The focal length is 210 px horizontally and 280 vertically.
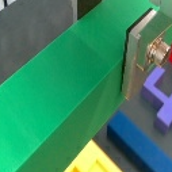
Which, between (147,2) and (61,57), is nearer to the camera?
(61,57)

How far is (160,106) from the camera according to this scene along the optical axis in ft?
1.572

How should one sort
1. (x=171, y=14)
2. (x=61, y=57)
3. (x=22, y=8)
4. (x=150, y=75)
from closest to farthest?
(x=171, y=14) → (x=61, y=57) → (x=22, y=8) → (x=150, y=75)

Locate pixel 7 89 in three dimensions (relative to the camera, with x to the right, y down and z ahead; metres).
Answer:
(-0.046, 0.002, 0.126)

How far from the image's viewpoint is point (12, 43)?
0.434 meters

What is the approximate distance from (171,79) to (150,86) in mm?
84

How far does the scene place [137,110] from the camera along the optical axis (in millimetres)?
495

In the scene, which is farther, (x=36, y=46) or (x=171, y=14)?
(x=36, y=46)

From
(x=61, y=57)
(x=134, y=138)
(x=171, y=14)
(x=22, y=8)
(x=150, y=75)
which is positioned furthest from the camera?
(x=150, y=75)

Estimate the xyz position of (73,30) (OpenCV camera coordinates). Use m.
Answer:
(-0.008, -0.029, 0.150)

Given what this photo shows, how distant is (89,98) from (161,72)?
0.429m

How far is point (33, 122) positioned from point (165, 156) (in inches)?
13.54

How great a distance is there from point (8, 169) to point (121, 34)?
0.096m

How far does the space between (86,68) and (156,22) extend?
46 mm

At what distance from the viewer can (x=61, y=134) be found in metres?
0.120

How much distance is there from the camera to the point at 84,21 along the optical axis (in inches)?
6.11

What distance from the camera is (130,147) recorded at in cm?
40.8

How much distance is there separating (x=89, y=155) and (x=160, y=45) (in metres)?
0.287

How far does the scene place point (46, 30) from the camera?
47.3 centimetres

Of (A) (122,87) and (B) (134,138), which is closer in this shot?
(A) (122,87)

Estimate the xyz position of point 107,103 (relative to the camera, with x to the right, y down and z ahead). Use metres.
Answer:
(0.015, 0.009, 0.149)

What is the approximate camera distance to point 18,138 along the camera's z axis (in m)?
0.110

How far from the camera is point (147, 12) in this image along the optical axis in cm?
13.2
